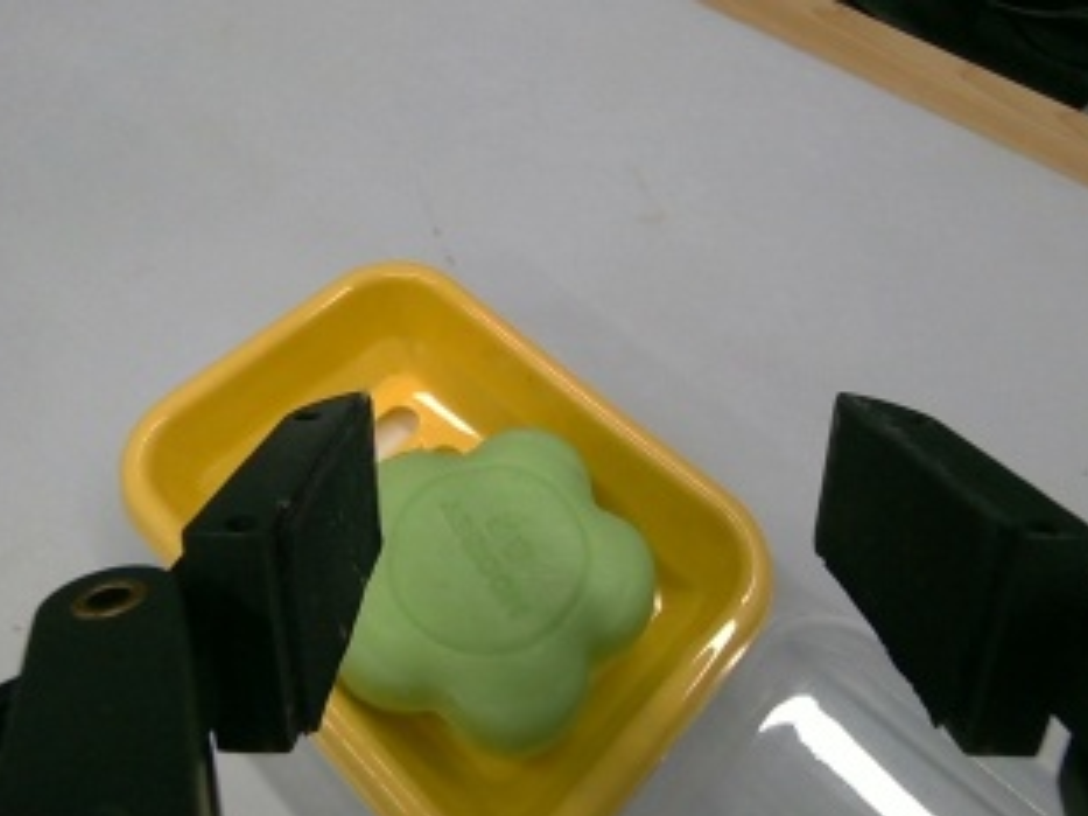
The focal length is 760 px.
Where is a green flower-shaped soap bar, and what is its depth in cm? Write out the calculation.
Location: (512, 583)
Edges: (475, 742), (537, 433)
Size in pixels = sqrt((537 - 475)**2 + (742 - 433)**2) = 315 px
Real size ~ 6.1 cm
Depth = focal length * real size / size in pixels = 760 * 6.1 / 315 = 14.7 cm
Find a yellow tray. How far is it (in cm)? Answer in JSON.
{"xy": [393, 337], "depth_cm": 20.6}
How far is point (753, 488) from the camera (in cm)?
20.5
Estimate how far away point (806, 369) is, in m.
0.226
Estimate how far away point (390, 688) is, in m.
0.137
